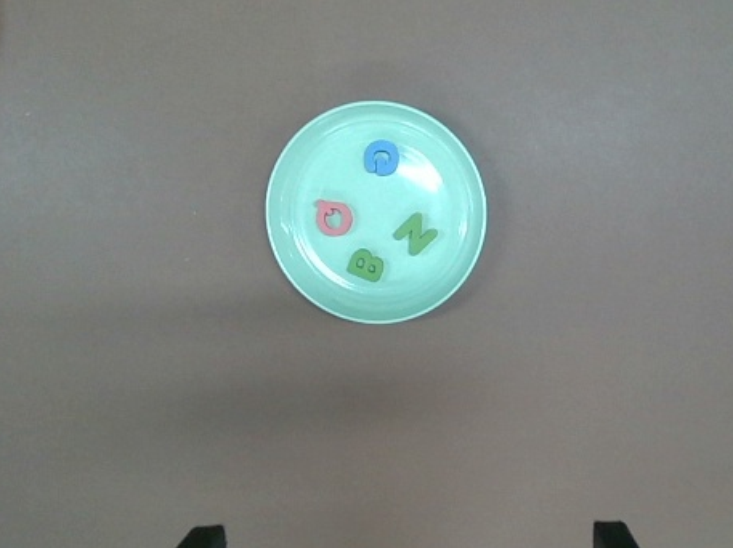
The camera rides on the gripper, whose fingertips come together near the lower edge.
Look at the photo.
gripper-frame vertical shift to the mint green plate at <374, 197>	11.4 centimeters up
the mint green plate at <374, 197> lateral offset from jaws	5.6 centimeters left
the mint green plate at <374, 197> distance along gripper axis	42.8 centimeters
